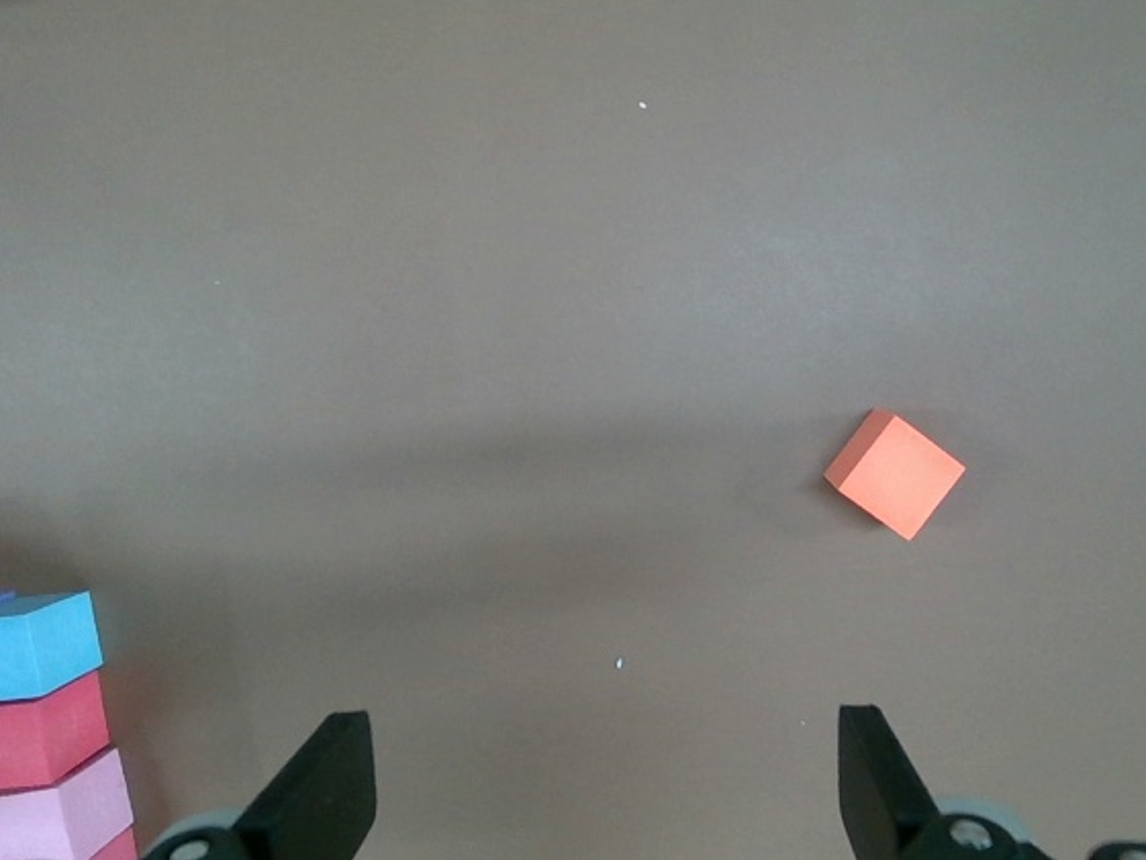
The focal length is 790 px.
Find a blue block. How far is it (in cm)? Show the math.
Position in the image: (48, 630)
Edges: (45, 597), (52, 691)
Size in pixels = sqrt((52 - 45)**2 + (691 - 597)**2) = 94 px
True size ~ 6.8 cm
Depth = focal length * true size / size in pixels = 790 * 6.8 / 94 = 57.1 cm
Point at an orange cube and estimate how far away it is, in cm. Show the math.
Position in the image: (891, 470)
Edges: (866, 509), (922, 434)
Size in pixels = sqrt((922 - 866)**2 + (509 - 434)**2) = 94 px
True size ~ 6.1 cm
Depth = focal length * true size / size in pixels = 790 * 6.1 / 94 = 51.3 cm
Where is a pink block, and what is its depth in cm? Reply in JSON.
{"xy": [62, 824], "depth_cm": 56.6}
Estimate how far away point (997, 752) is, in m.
0.590
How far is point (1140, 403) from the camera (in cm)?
55.9
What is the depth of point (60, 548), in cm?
60.7
